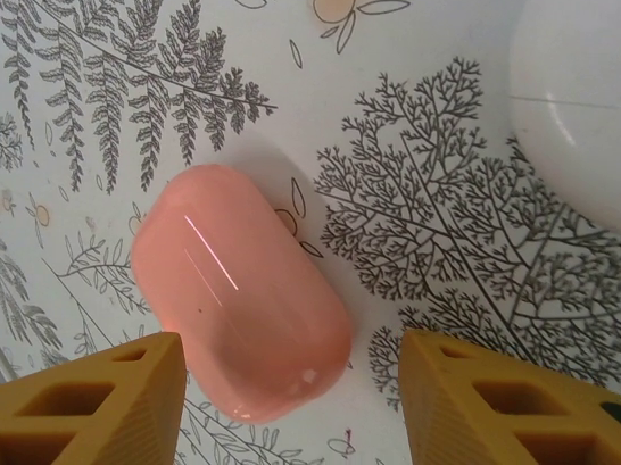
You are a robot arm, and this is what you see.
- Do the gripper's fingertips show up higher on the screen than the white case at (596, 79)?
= No
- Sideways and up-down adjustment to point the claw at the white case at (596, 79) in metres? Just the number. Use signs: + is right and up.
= (0.039, 0.060)
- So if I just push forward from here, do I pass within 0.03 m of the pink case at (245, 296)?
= Yes
